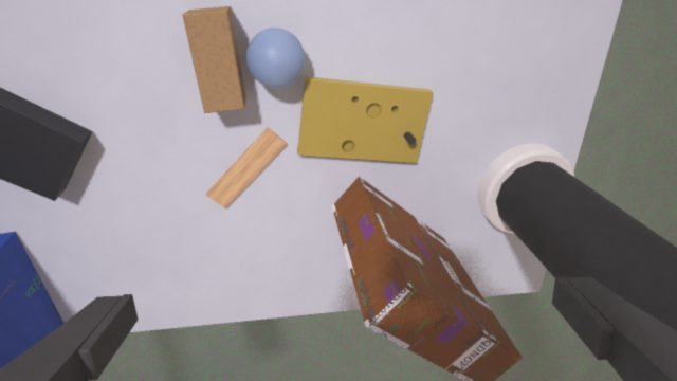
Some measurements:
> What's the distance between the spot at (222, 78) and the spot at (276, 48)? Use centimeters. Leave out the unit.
4.5
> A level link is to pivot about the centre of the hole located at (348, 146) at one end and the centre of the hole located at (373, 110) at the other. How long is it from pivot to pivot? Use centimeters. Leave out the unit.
3.7
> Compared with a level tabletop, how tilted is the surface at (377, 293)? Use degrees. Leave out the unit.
90
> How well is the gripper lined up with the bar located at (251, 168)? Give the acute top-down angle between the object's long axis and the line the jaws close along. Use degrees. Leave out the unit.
43
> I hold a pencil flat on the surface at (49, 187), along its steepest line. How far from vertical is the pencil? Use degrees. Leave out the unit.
90
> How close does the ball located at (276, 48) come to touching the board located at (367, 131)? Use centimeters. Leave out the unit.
1.0
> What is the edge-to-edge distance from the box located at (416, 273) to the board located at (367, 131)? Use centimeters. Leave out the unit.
2.0
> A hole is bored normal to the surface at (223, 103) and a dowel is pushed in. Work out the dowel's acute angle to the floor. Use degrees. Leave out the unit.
90
